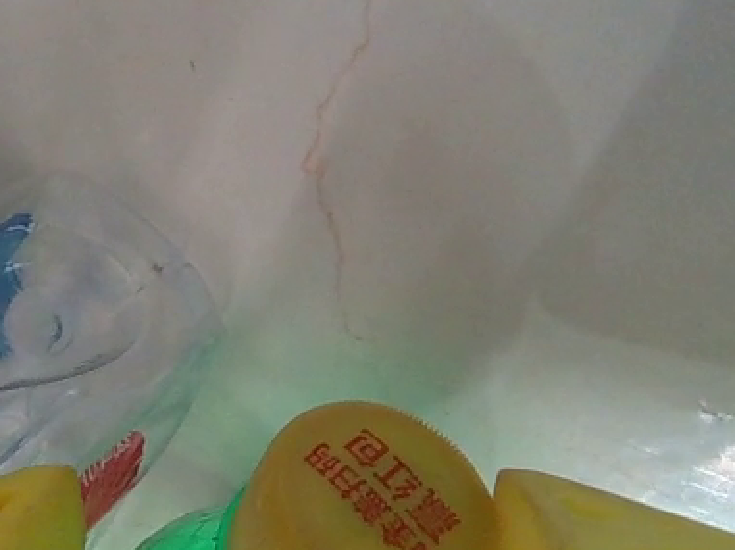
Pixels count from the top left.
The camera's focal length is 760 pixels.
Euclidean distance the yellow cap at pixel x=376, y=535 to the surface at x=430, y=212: 4 centimetres.
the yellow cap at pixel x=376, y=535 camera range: 8 centimetres.
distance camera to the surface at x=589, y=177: 9 centimetres.
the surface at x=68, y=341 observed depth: 12 centimetres.
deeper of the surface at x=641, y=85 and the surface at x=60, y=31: The surface at x=60, y=31.
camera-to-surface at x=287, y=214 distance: 12 centimetres.
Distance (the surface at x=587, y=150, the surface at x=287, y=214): 5 centimetres.
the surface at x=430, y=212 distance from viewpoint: 10 centimetres.
